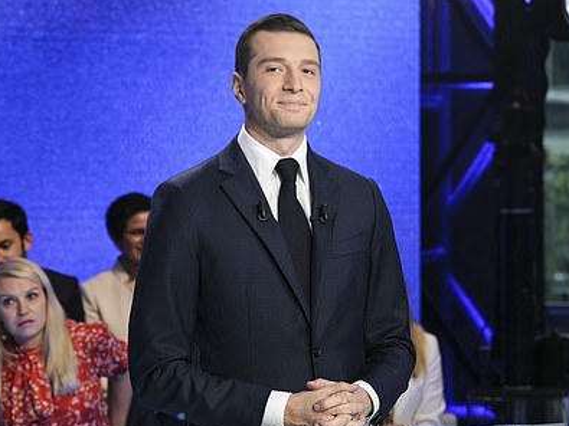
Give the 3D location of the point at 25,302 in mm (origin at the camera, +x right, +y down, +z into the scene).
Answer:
(-761, 264, 7787)

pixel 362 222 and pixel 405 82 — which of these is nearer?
pixel 362 222

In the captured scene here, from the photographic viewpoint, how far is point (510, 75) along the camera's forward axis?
11125mm

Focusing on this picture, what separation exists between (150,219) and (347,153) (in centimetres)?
656

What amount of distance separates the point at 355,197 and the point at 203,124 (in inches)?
245

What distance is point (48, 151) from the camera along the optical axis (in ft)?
34.5

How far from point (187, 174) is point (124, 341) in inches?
161

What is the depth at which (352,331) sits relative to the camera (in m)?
4.52

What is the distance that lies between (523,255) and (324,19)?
128cm

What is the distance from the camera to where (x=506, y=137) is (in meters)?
10.8

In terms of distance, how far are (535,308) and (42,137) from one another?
2192 mm

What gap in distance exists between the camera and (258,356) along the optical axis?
4373 millimetres

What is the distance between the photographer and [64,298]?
901 cm

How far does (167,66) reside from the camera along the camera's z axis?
423 inches

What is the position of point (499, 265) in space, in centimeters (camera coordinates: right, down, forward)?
(90, 22, 1110)

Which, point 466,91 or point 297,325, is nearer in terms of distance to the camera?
point 297,325

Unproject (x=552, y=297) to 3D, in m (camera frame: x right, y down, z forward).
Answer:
(1.65, 0.52, 16.30)

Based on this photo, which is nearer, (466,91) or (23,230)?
(23,230)

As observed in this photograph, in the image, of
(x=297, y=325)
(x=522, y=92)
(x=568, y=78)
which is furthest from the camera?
(x=568, y=78)

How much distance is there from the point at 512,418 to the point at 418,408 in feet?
3.87

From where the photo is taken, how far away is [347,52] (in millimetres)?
10999

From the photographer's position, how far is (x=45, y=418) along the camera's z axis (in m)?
7.73

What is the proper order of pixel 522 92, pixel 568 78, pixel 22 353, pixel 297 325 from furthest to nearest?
pixel 568 78
pixel 522 92
pixel 22 353
pixel 297 325
